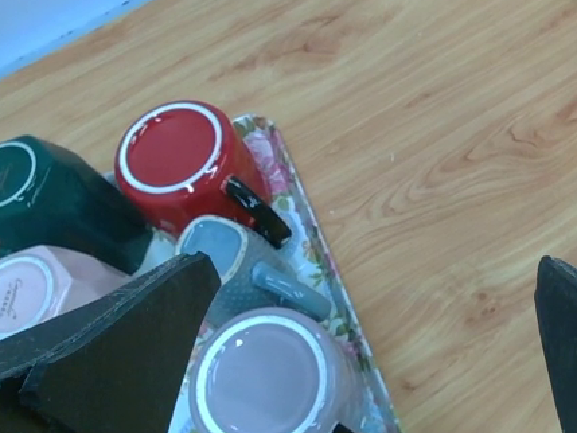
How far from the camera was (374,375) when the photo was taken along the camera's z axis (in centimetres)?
36.9

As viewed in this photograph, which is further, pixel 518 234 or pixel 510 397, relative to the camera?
pixel 518 234

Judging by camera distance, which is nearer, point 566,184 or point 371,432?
point 371,432

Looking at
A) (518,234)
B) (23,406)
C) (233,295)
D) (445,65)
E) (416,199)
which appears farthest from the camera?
(445,65)

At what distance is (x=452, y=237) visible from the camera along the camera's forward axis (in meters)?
0.407

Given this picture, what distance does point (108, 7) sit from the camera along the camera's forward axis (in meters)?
0.605

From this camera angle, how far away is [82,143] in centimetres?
53.2

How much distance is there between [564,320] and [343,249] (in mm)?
305

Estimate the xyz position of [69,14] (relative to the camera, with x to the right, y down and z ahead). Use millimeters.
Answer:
(-213, -200, 600)

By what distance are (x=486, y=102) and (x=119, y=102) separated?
1.054 feet

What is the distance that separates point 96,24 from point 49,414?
0.577 metres

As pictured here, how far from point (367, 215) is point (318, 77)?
141 millimetres

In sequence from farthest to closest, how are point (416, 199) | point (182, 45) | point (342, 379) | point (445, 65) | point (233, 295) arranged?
point (182, 45) → point (445, 65) → point (416, 199) → point (233, 295) → point (342, 379)

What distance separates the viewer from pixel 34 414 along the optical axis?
0.270ft

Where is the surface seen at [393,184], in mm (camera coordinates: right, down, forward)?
(81, -24, 437)

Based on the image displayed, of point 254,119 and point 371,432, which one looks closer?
point 371,432

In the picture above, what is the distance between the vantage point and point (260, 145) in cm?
47.9

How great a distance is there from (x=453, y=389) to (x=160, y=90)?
0.356 m

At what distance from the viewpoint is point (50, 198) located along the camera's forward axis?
0.377 metres

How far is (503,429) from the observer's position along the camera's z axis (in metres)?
0.347

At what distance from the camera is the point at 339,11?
20.71 inches

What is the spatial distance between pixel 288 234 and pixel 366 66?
17.4 cm

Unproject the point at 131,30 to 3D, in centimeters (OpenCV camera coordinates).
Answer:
(-14.9, -17.9, 58.0)
